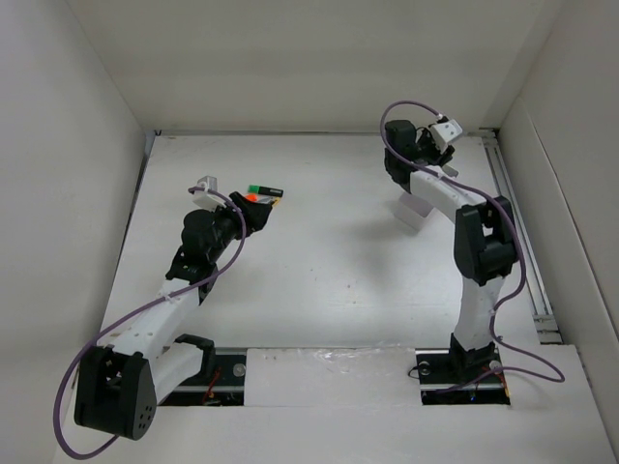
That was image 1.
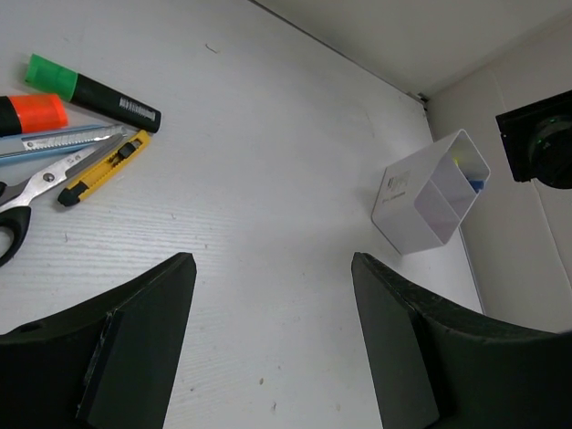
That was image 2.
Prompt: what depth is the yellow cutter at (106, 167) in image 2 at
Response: I'd estimate 29.2 cm.

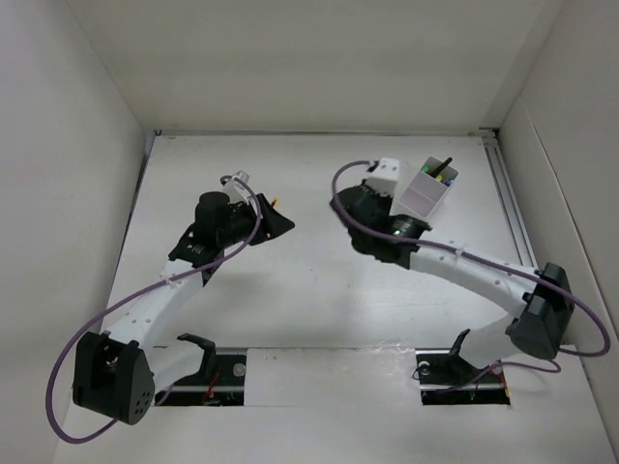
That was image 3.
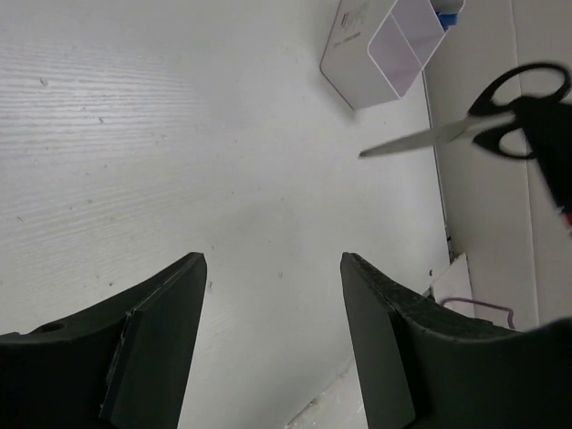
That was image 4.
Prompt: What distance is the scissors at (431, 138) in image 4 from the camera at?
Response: Roughly 29.9 cm.

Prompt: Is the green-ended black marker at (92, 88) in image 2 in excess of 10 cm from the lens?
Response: yes

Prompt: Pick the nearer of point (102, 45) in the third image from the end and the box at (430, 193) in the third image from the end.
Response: Point (102, 45) in the third image from the end, it seems.

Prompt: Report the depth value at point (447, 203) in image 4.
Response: Point (447, 203) in image 4 sits about 78.4 cm away.

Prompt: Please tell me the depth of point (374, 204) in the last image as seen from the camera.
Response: Point (374, 204) in the last image sits about 53.5 cm away.

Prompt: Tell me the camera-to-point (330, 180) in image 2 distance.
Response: 50.3 cm or so.

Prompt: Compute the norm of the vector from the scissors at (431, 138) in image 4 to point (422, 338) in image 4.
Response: My estimate is 27.1 cm.

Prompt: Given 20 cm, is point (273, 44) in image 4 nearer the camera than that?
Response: no

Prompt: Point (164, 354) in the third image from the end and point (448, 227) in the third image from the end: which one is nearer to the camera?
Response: Point (164, 354) in the third image from the end is in front.

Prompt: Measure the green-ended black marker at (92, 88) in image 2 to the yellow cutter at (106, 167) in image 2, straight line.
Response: Close to 6.7 cm.

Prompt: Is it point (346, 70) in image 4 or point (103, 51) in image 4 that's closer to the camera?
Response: Point (103, 51) in image 4, it seems.

